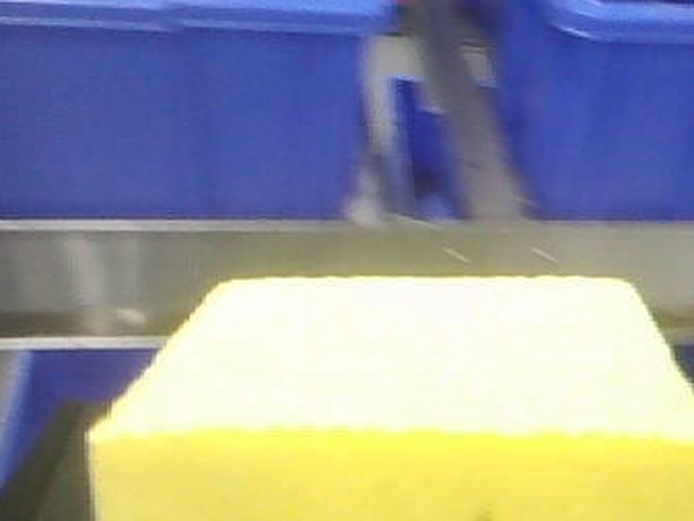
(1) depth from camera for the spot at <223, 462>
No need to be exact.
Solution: 8 cm, roughly.
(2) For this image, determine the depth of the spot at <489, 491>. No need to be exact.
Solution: Around 8 cm.
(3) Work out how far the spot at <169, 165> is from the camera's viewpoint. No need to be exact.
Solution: I'd estimate 63 cm.
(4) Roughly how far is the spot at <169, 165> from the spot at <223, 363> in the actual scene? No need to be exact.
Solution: 55 cm
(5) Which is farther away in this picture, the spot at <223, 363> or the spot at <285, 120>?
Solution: The spot at <285, 120> is farther.
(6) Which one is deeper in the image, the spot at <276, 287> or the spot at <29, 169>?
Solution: The spot at <29, 169> is more distant.
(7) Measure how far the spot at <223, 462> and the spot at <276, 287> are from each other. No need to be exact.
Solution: Roughly 3 cm in a straight line.
